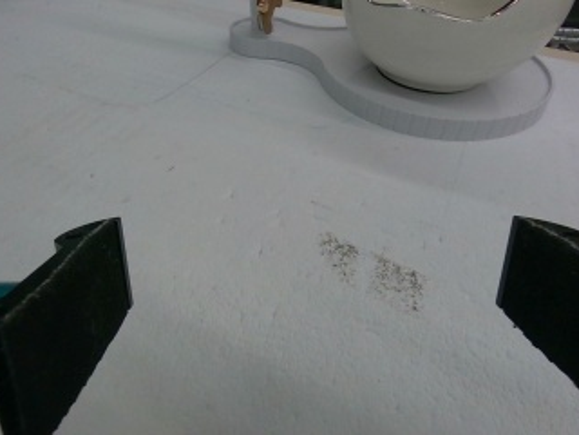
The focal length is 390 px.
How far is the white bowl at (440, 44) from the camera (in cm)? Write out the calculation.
Real span ≈ 10.5 cm
Opposite edges: (359, 46), (541, 46)
Span in the image = 541 - 359 = 182 px
Depth = focal length * real span / span in the image = 390 * 10.5 / 182 = 22.5 cm
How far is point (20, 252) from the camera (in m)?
0.183
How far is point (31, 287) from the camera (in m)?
0.063
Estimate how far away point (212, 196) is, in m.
0.211
